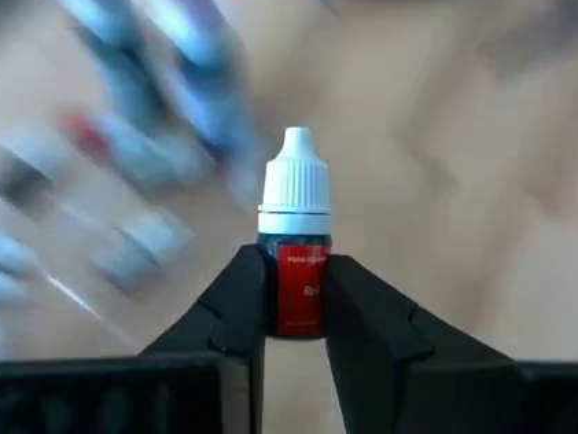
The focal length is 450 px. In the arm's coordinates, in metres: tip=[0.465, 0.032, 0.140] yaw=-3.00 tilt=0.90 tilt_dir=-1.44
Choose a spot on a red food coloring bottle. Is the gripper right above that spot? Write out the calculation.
Red food coloring bottle: pixel (294, 249)
Spot straight below the gripper: (298, 268)
Offset right in the picture ≈ -0.002 m
Offset up in the picture ≈ -0.003 m
Picture right, in the arm's axes = (cos(yaw), sin(yaw)) = (cos(-3.00), sin(-3.00)) = (-0.990, -0.141)
Picture up, in the arm's axes = (-sin(yaw), cos(yaw)) = (0.141, -0.990)
Move = offset right * picture right + offset up * picture up = -0.002 * (-0.990, -0.141) + (-0.003) * (0.141, -0.990) = (0.002, 0.003) m
New position = tip + move = (0.465, 0.032) + (0.002, 0.003) = (0.467, 0.035) m
Distance to move = sqrt(0.002^2 + 0.003^2) = 0.004 m
Lined up (within 0.02 m)? 0.004 < 0.02, so yes
